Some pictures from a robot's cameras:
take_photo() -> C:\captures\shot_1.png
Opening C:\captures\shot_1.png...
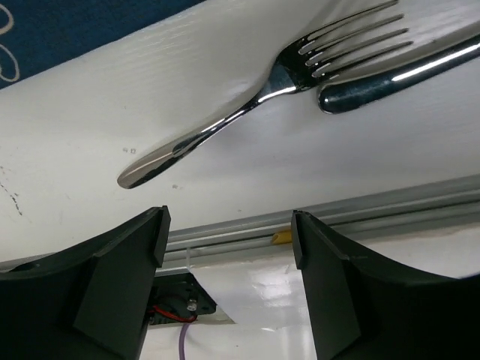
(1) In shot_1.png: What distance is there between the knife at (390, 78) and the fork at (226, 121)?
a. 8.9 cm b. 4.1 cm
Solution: a. 8.9 cm
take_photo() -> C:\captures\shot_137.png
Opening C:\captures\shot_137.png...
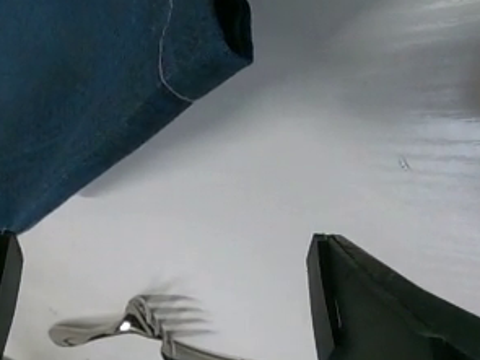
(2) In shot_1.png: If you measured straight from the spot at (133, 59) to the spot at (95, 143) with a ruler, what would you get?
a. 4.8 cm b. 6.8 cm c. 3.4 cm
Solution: b. 6.8 cm
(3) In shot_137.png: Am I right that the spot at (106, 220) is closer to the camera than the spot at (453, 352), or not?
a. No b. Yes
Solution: a. No
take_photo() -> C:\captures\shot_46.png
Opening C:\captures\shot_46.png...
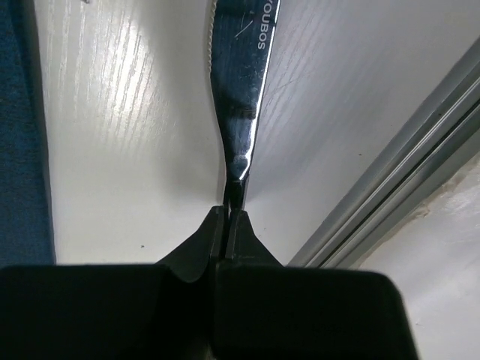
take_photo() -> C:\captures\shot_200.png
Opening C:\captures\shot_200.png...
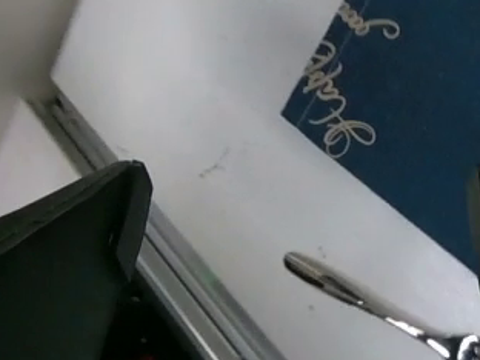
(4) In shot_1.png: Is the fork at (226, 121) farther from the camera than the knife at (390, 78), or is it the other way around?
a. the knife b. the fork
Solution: b. the fork
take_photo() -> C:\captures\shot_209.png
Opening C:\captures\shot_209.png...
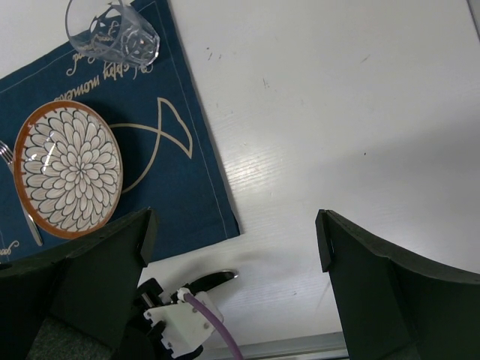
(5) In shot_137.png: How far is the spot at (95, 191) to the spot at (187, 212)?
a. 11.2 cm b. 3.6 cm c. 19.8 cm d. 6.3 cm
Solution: d. 6.3 cm
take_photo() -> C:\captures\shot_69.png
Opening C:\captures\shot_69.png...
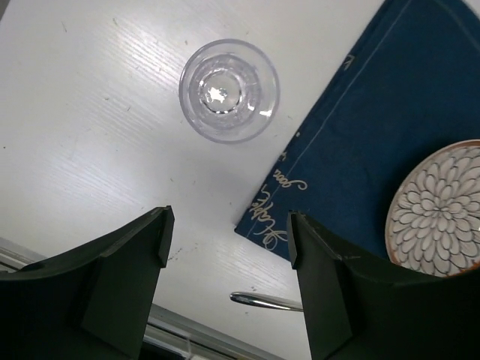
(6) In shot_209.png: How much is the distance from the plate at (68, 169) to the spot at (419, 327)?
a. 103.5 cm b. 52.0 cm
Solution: b. 52.0 cm
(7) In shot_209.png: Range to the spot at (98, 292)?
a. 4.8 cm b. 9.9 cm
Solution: b. 9.9 cm
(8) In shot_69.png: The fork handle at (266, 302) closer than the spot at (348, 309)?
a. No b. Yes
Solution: a. No
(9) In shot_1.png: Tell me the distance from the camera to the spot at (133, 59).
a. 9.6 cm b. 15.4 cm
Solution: b. 15.4 cm
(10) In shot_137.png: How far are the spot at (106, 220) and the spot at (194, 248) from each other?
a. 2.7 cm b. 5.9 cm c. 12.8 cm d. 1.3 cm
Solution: b. 5.9 cm
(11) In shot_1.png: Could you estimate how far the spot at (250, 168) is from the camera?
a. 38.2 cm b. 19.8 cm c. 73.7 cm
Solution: b. 19.8 cm
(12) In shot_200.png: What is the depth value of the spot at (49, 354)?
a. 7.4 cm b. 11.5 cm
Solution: b. 11.5 cm
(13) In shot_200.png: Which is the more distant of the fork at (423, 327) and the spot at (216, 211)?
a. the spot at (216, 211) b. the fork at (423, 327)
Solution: a. the spot at (216, 211)
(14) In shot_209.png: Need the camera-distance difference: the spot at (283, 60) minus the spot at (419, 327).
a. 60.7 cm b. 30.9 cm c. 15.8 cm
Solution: b. 30.9 cm
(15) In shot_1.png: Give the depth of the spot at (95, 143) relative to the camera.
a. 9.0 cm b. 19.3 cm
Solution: b. 19.3 cm
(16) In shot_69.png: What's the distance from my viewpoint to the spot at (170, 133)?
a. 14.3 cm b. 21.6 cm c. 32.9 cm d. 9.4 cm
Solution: c. 32.9 cm
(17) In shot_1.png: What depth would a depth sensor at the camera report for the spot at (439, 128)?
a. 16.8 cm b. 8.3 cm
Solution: a. 16.8 cm
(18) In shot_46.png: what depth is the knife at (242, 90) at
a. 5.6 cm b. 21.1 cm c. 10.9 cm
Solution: c. 10.9 cm
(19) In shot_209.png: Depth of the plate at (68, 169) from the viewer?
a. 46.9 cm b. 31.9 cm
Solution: a. 46.9 cm
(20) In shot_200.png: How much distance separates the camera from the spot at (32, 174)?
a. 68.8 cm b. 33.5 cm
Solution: a. 68.8 cm
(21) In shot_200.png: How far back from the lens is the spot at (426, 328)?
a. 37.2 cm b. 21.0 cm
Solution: a. 37.2 cm
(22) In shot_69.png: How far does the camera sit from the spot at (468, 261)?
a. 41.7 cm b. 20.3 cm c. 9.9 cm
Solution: a. 41.7 cm
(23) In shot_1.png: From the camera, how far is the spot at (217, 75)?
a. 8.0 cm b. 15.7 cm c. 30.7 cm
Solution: b. 15.7 cm
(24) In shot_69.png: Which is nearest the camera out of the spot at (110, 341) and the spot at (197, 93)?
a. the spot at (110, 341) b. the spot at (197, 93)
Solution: a. the spot at (110, 341)
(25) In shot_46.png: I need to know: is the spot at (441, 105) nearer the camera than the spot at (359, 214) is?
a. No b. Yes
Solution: b. Yes
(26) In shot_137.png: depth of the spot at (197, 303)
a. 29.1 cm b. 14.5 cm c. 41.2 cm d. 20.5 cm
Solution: a. 29.1 cm
